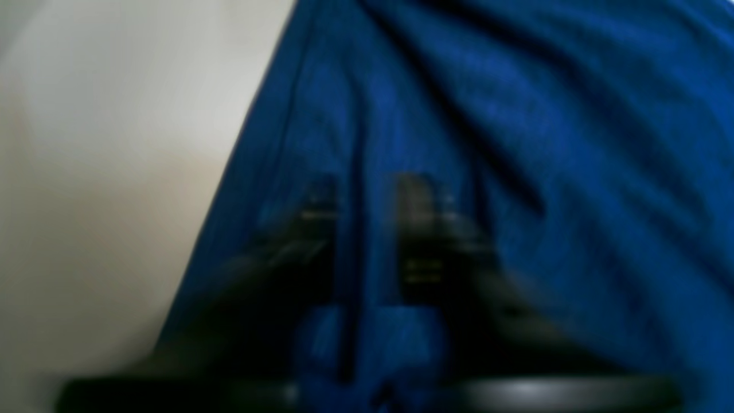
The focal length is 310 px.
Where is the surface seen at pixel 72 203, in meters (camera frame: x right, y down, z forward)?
(-0.148, -0.003, 0.151)

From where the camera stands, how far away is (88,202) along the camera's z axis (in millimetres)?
151

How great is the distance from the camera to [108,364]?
0.137 m

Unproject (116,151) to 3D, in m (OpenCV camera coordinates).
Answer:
(-0.131, -0.030, 0.157)

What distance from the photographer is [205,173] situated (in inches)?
6.10

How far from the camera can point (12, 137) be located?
0.162m

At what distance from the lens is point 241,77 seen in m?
0.167

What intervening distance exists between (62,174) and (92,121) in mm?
31

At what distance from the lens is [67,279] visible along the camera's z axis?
0.474ft

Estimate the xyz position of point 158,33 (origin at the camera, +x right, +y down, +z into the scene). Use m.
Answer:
(-0.121, -0.099, 0.173)

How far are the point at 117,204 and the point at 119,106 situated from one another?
0.178 feet

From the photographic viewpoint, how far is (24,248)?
0.485 feet

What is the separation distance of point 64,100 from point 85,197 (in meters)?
0.060

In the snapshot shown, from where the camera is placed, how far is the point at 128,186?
0.501 feet

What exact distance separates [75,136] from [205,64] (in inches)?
3.00

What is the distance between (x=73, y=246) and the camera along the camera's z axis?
0.483 feet

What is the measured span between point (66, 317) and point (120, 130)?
0.306 ft
